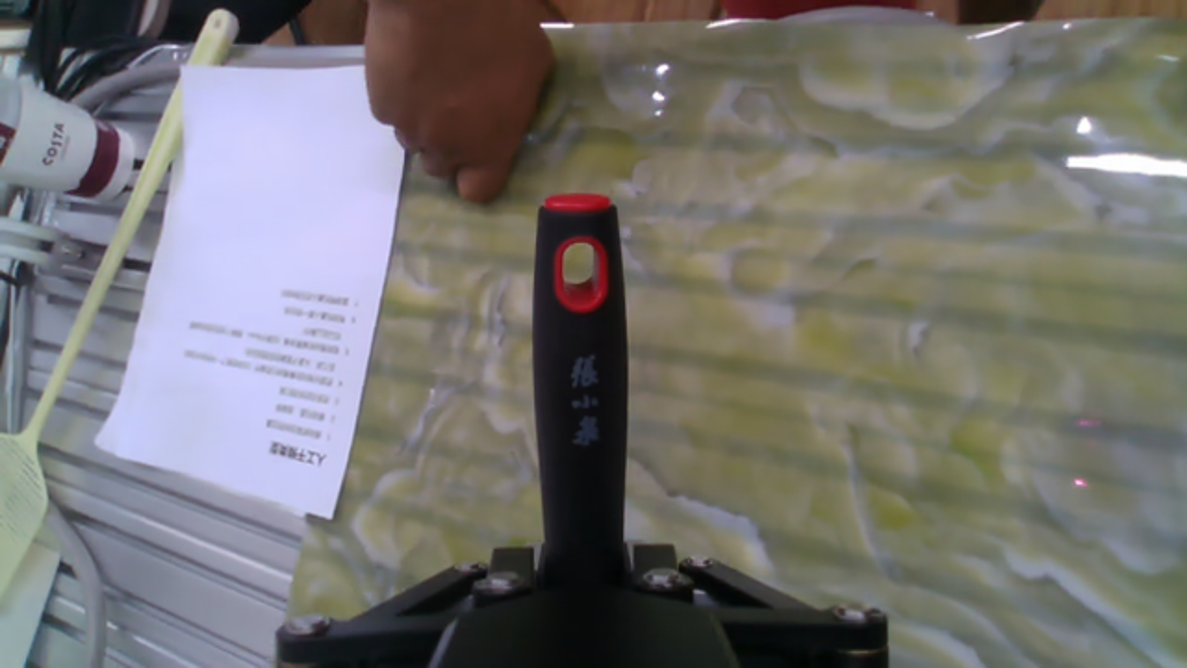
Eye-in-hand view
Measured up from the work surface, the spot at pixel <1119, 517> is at 0.0 centimeters.
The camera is 41.6 centimeters above the work surface.
